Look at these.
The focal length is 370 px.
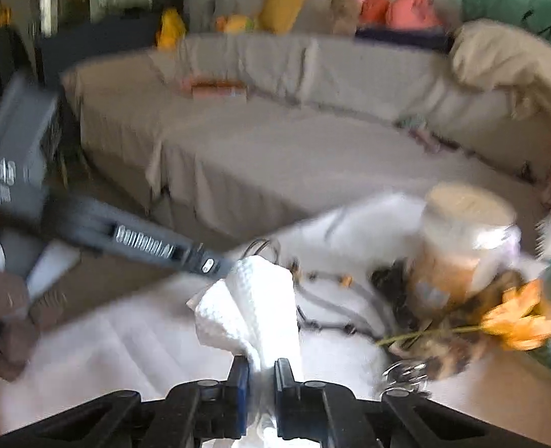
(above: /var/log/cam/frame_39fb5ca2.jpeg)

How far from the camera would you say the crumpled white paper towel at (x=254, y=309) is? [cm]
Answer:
12.6 cm.
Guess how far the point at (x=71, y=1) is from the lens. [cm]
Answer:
225.8 cm.
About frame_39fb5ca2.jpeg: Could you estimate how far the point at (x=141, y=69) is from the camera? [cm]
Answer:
192.4 cm.
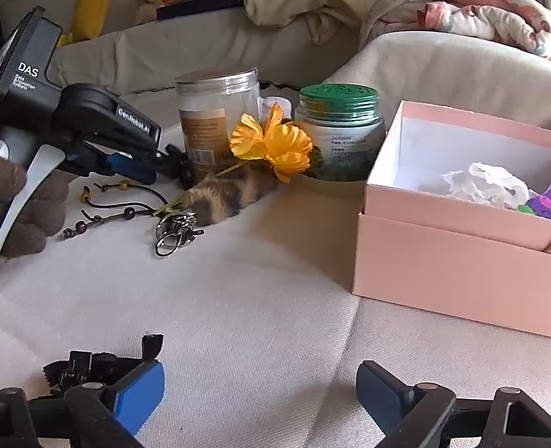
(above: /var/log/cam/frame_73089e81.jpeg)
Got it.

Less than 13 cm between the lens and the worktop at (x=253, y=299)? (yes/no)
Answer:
No.
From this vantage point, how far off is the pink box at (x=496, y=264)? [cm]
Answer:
16.1 cm.
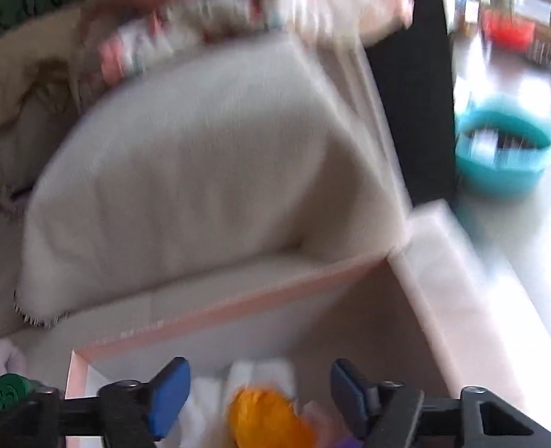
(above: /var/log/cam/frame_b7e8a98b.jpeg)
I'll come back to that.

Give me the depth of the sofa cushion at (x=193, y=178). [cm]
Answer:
24.3 cm.
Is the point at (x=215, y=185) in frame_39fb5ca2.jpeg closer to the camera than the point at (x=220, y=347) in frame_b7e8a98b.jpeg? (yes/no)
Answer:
No.
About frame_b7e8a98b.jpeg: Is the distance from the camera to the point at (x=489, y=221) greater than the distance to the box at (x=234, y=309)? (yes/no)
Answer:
Yes.
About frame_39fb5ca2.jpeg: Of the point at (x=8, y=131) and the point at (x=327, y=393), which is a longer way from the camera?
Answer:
The point at (x=8, y=131).
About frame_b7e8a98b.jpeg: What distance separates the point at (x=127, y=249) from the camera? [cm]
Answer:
27.5 cm.
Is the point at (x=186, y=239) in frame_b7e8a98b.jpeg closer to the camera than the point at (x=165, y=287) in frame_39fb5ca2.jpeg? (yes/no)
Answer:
Yes.
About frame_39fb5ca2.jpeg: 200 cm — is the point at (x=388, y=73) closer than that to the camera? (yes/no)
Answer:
Yes.
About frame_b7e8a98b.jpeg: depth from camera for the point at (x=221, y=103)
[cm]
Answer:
23.4 cm.
